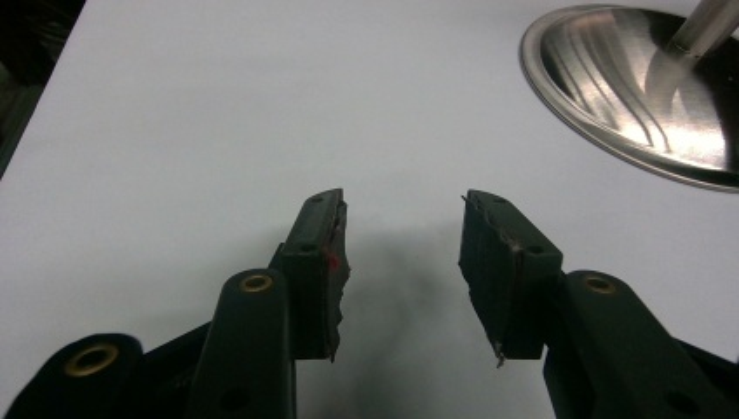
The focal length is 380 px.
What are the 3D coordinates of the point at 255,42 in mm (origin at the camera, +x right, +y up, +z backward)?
(-58, 84, -190)

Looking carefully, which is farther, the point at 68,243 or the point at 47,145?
the point at 47,145

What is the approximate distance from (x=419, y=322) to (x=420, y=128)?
8.4 cm

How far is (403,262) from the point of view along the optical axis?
0.125 meters

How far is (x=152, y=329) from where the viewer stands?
4.26 inches

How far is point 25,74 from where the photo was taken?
104.5cm

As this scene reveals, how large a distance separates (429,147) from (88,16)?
189mm

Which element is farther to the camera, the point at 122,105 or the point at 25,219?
the point at 122,105

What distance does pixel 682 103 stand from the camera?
173 mm

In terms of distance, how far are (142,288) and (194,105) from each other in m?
0.084

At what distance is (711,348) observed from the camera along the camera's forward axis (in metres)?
0.115

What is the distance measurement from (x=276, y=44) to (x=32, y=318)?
150 millimetres

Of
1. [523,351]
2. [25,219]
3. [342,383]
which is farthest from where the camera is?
[25,219]

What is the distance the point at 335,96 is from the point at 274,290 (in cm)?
12.4

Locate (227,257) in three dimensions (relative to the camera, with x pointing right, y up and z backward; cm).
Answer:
(-4.6, -1.5, -12.3)

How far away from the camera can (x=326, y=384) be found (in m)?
0.103

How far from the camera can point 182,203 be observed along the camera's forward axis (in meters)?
0.133

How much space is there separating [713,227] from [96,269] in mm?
216

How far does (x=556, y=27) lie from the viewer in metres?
0.204

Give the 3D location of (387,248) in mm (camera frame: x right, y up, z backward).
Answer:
(6, -13, -128)

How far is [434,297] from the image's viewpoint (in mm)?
119

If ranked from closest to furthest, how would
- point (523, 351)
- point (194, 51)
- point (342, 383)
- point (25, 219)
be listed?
1. point (523, 351)
2. point (342, 383)
3. point (25, 219)
4. point (194, 51)

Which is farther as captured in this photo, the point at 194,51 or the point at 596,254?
the point at 194,51
